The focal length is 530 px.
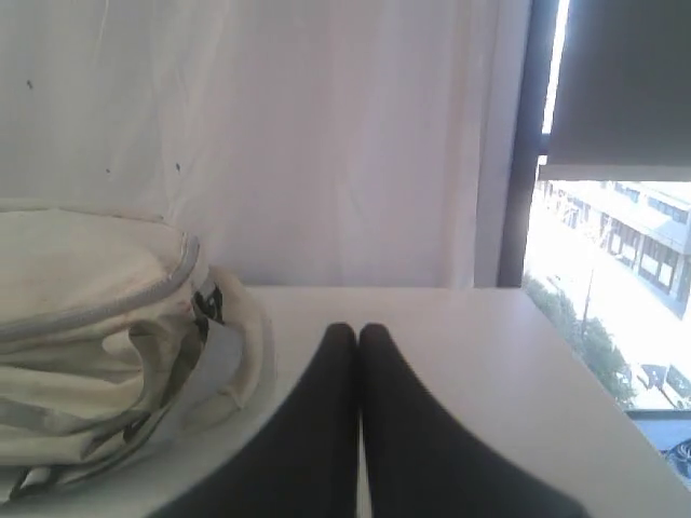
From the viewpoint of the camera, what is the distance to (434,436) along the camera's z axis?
74mm

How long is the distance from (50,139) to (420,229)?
543 mm

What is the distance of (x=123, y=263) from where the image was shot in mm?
533

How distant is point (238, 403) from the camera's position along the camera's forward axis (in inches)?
18.88

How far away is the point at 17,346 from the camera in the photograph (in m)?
0.478

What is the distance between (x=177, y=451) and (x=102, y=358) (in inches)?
4.51

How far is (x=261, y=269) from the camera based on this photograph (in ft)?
2.666

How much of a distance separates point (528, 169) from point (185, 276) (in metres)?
0.506

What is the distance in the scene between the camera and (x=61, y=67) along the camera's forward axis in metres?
0.723

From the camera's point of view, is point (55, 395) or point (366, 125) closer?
point (55, 395)

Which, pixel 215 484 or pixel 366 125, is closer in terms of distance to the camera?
pixel 215 484

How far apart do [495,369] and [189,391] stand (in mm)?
316

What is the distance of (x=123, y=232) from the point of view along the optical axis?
0.590 meters

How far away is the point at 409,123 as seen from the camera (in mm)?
749

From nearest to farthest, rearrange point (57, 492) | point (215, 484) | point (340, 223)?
1. point (215, 484)
2. point (57, 492)
3. point (340, 223)

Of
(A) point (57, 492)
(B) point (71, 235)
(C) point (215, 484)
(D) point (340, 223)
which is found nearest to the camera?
(C) point (215, 484)

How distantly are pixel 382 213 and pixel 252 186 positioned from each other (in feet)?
0.645

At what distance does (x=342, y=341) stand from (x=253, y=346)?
47.6cm

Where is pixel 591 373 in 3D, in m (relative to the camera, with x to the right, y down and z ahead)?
(0.262, 0.148, 0.570)

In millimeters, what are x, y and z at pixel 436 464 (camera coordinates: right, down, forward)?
(11, 28, 66)

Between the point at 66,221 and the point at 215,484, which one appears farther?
the point at 66,221

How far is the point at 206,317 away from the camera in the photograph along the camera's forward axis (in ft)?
1.739

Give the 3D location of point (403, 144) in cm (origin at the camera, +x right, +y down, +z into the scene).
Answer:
(8.4, -13.0, 75.9)
